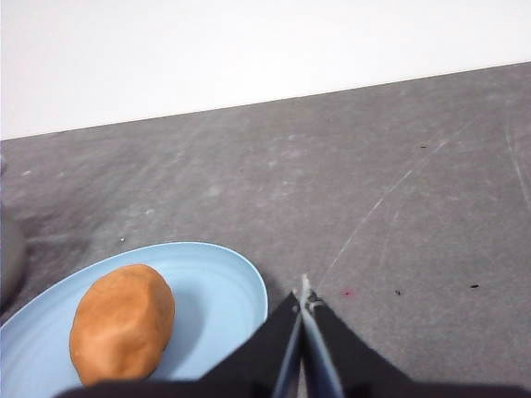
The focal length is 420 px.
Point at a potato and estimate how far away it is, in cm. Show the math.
Pixel: (121, 321)
Edges: (70, 330), (173, 316)
Apparent span = √((173 - 70)² + (330 - 316)²) = 104 px
Actual span ≈ 6.3 cm
Depth = focal length · actual span / apparent span = 420 · 6.3 / 104 = 25.4 cm
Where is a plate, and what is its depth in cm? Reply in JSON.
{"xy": [217, 305], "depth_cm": 32.0}
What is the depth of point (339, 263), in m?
0.34
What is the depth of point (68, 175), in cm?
61.5
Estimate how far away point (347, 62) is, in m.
0.73
